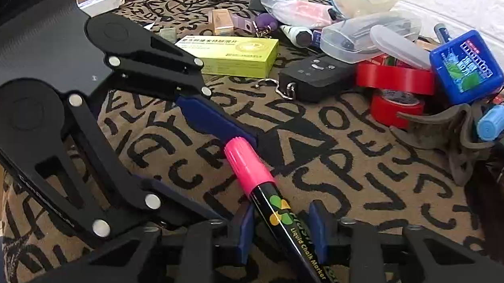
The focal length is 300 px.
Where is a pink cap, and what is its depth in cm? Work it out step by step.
Position in the image: (249, 170)
Edges: (233, 171), (259, 157)
Size in pixels = sqrt((259 - 233)**2 + (171 - 157)**2) = 30 px
Real size ~ 1.6 cm
Distance = focal length * real size / size in pixels = 300 * 1.6 / 30 = 16.0 cm
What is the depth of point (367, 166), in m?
0.186
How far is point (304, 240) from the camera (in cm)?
12.5
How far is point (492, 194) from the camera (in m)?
0.163
